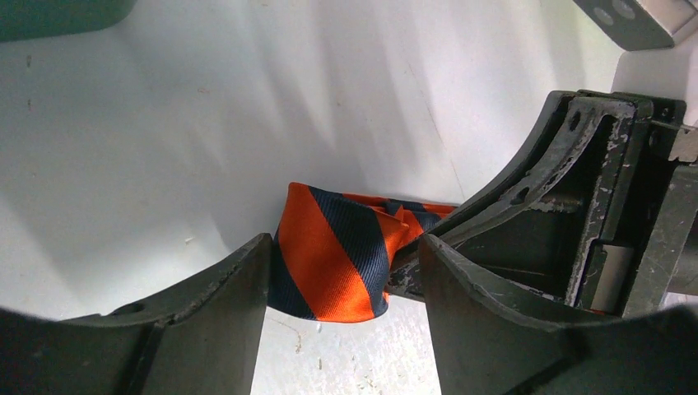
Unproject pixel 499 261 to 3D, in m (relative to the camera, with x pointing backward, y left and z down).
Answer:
(-0.155, -0.065, 0.028)

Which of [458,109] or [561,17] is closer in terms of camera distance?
[458,109]

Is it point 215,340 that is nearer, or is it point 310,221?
point 215,340

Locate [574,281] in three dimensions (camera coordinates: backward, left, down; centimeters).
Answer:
(-13.3, -8.5, 3.1)

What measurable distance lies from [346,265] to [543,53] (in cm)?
32.2

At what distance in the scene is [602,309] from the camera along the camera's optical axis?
0.441 ft

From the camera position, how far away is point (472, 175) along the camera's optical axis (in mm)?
269

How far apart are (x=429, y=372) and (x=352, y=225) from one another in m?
0.153

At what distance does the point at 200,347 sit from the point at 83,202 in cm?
9.2

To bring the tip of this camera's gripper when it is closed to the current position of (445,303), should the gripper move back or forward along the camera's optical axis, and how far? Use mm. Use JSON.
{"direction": "back", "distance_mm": 41}

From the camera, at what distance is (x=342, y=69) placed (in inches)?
7.82

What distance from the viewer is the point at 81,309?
0.421 feet

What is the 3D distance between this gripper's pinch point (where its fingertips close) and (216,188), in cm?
6.2

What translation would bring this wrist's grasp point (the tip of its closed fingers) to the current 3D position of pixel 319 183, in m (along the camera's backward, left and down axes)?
(-0.039, 0.014, -0.025)

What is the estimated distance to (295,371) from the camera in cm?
17.9

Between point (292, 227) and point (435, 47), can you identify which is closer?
point (292, 227)

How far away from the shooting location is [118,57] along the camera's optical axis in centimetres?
13.6

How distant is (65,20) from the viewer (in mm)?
113

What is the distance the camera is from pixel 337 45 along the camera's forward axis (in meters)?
0.197

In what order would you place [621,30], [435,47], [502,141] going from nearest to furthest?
[621,30], [435,47], [502,141]

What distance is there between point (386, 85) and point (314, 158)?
71 mm

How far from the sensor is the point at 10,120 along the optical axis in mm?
118

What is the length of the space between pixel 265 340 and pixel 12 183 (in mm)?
115

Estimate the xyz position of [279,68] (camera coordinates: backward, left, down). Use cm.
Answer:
(-17.6, 3.6, -6.5)

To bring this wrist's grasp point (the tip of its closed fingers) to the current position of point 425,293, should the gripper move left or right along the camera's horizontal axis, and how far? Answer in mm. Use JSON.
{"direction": "right", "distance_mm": 31}

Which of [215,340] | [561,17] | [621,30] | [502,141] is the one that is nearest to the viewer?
[215,340]

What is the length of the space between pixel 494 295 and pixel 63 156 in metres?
0.148
